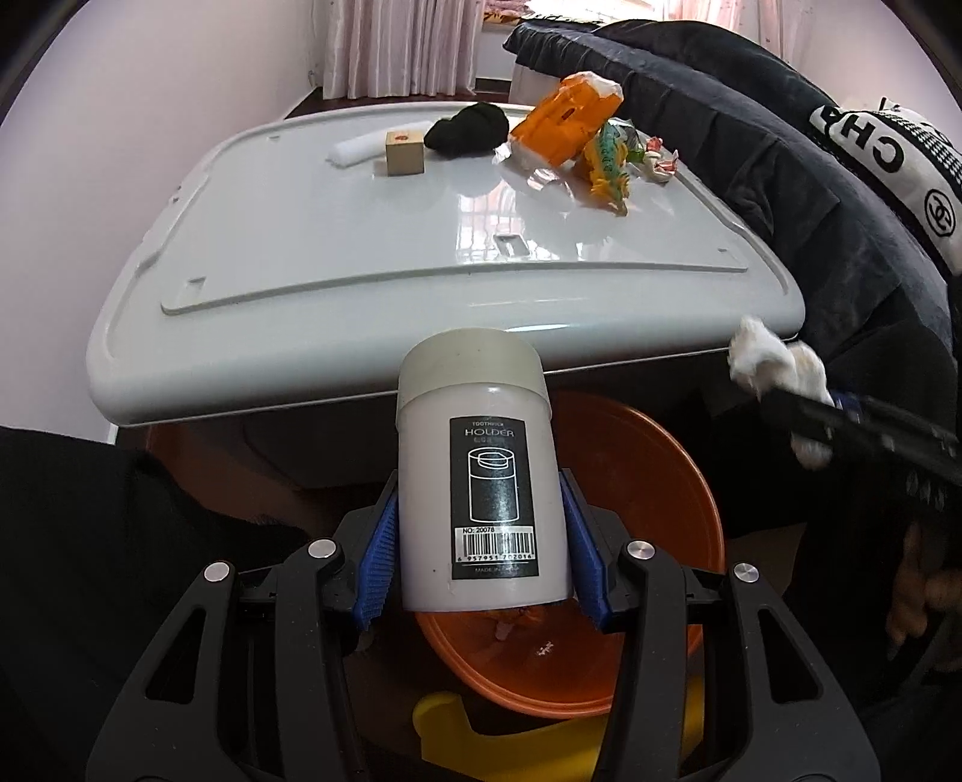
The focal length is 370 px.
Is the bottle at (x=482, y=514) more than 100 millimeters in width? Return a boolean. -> false
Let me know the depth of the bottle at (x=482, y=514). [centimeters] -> 8.0 centimeters from the camera.
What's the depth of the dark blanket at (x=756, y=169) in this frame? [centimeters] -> I'd say 29.5 centimeters.
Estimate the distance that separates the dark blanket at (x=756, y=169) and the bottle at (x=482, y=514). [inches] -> They're about 19.4 inches apart.
